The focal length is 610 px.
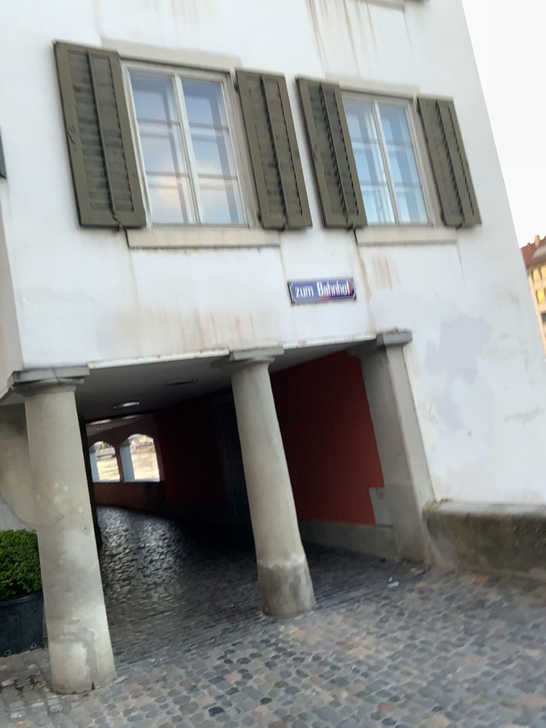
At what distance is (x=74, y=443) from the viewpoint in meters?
4.36

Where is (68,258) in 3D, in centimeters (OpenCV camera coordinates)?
(-154, -74, 460)

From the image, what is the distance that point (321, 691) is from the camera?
350 centimetres

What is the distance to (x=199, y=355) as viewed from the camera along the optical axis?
4934 millimetres

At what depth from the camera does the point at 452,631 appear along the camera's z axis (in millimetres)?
4004

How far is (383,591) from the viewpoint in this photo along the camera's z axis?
4949 millimetres

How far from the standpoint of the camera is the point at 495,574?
4969 mm

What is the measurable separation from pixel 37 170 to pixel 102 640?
341 cm

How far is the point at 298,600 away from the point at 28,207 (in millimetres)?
3620

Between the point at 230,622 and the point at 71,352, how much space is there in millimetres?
2442

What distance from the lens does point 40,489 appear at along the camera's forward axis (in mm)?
4277

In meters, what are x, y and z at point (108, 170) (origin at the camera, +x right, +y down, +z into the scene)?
(-1.28, -1.45, 4.76)

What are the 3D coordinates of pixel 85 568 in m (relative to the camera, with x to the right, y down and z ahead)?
(-1.31, 1.49, 4.27)

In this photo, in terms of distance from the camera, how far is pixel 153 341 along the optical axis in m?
4.79

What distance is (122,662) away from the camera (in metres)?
4.33
